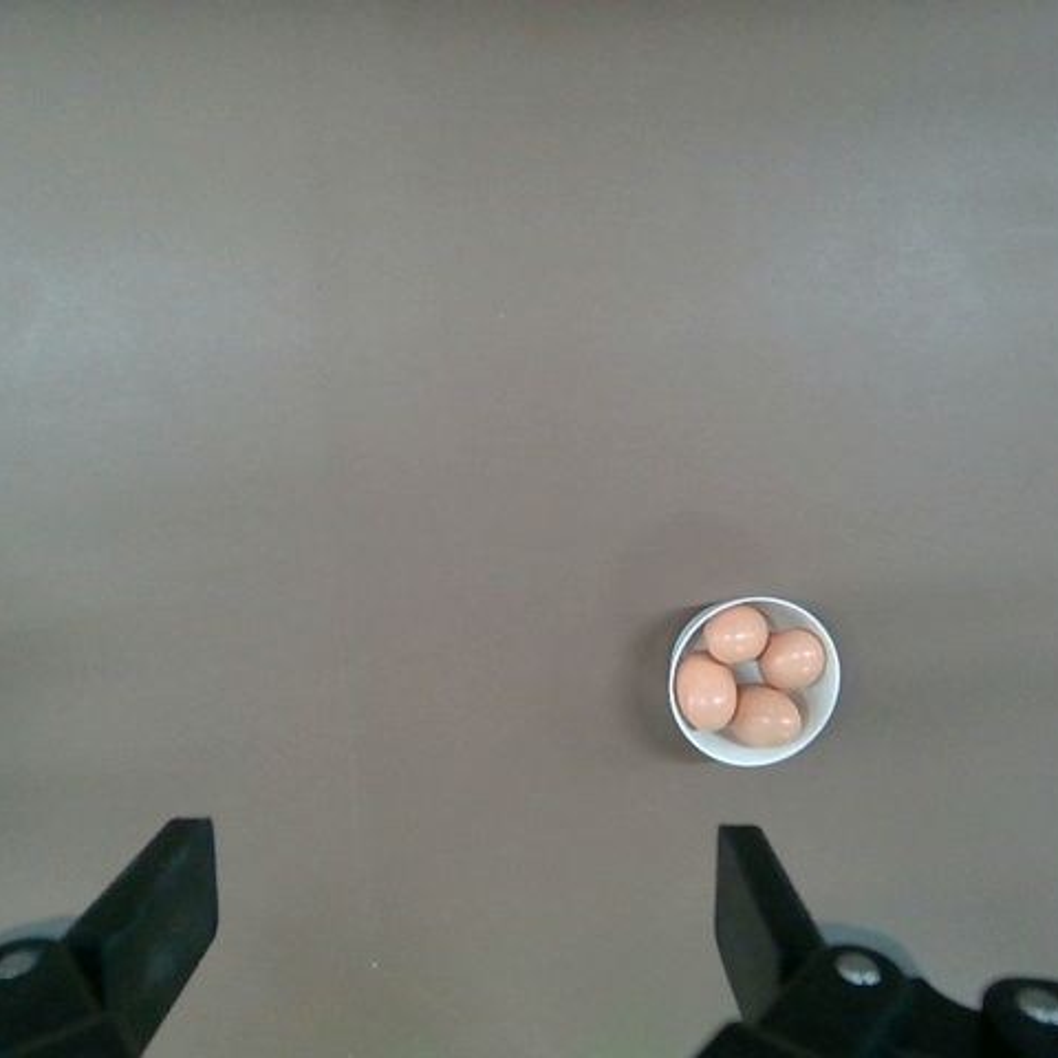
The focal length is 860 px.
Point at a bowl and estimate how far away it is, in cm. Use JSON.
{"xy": [785, 616], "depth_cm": 59.8}
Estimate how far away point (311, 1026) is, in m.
0.64
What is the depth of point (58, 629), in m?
0.59
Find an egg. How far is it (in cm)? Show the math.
Pixel: (704, 682)
Endpoints: (706, 655), (706, 730)
Size in pixels = 730 - 655 = 75 px
Real size ≈ 5.0 cm
Distance = focal length * real size / size in pixels = 860 * 5.0 / 75 = 57.3 cm
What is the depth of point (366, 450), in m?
0.58
